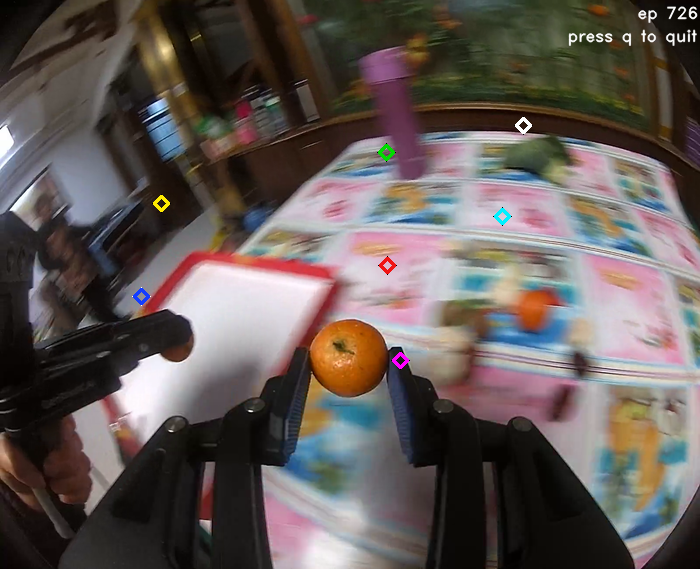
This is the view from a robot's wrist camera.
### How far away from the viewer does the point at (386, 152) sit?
Around 20.8 inches.

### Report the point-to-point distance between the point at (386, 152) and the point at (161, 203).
The distance is about 149.3 inches.

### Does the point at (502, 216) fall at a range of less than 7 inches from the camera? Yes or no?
no

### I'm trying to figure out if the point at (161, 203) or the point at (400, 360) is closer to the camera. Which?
The point at (400, 360) is closest.

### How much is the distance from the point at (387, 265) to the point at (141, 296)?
Roughly 114.0 inches.

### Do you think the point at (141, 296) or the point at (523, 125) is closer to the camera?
The point at (523, 125) is nearer.

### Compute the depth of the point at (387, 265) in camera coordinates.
Estimated at 11.3 inches.

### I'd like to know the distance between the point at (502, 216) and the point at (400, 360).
Just about 11.0 inches.

